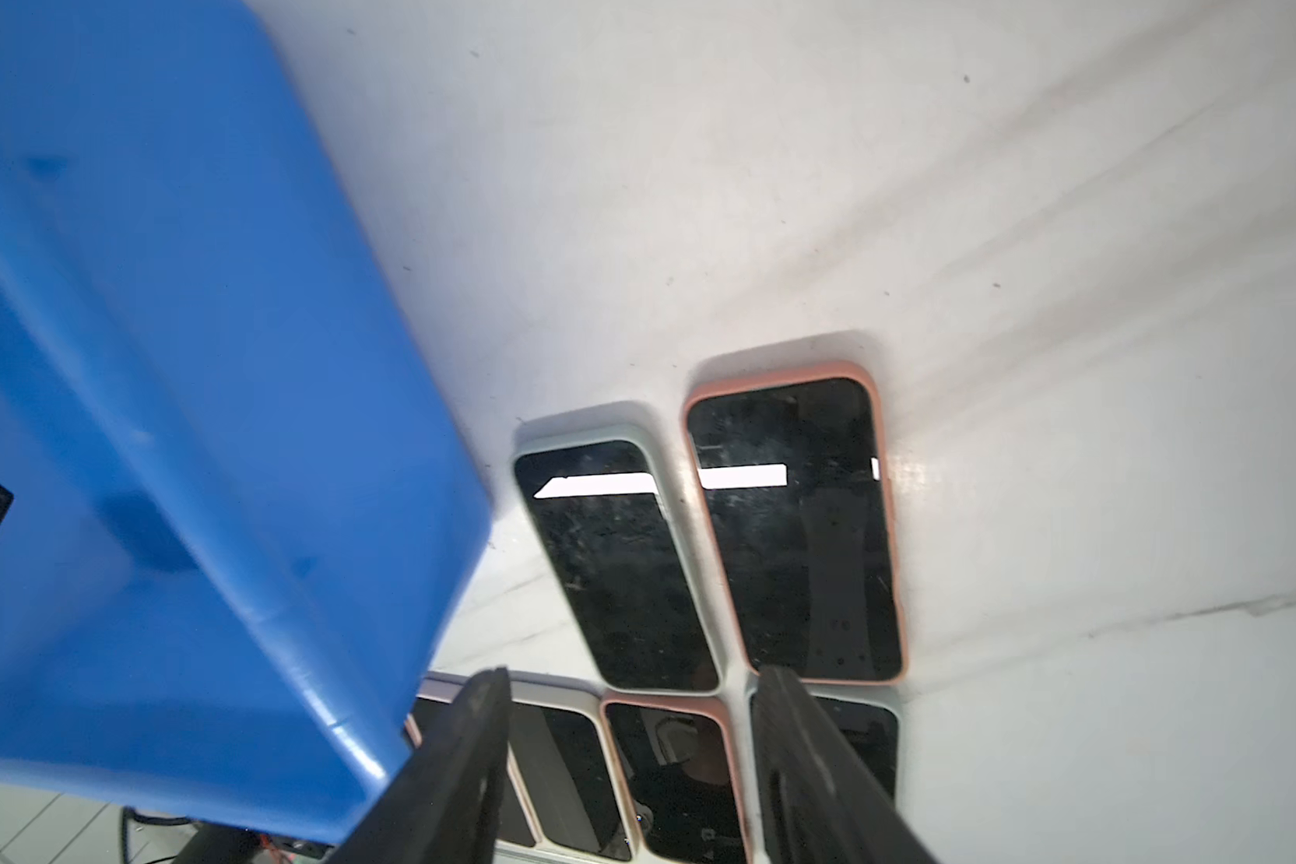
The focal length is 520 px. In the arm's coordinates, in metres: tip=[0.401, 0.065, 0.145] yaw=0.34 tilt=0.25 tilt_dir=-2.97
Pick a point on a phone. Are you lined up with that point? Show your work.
Phone: at (784, 434)
Where the gripper would land: (717, 407)
Gap right in the picture ≈ 0.027 m
Gap up in the picture ≈ -0.008 m
Picture right, in the arm's axes = (cos(yaw), sin(yaw)) = (cos(0.34), sin(0.34)) = (0.943, 0.333)
Picture up, in the arm's axes = (-sin(yaw), cos(yaw)) = (-0.333, 0.943)
Move = gap right · picture right + gap up · picture up = 0.027 · (0.943, 0.333) + (-0.008) · (-0.333, 0.943) = (0.028, 0.001) m
Target = tip + move = (0.401, 0.065) + (0.028, 0.001) = (0.429, 0.066) m
Length of the move = √(0.028² + 0.001²) = 0.028 m
Lined up (within 0.02 m)? 0.028 ≥ 0.02, so no
